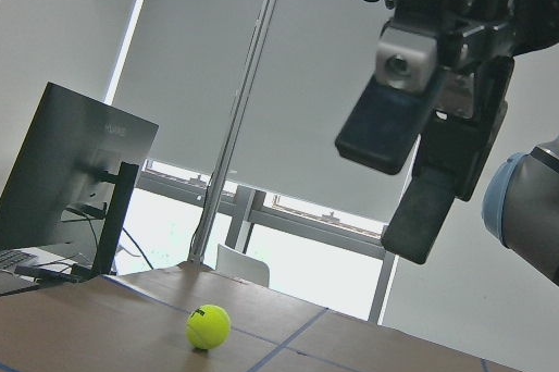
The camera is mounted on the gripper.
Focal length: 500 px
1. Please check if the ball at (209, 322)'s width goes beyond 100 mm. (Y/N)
N.
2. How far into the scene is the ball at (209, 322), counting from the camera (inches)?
30.8 in from the camera.
